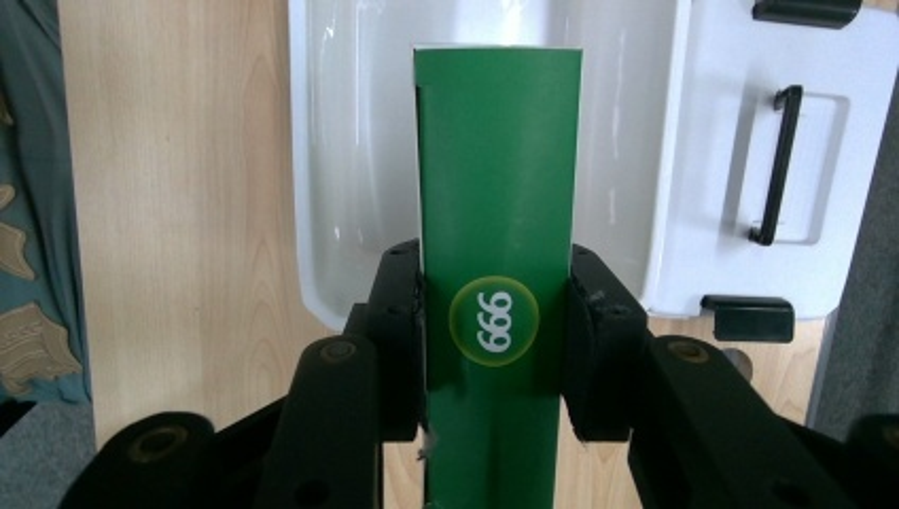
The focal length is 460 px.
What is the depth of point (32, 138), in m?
0.366
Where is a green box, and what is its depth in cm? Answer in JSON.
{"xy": [497, 94], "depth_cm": 7.9}
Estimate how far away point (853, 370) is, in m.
1.073
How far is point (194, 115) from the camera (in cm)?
31.8
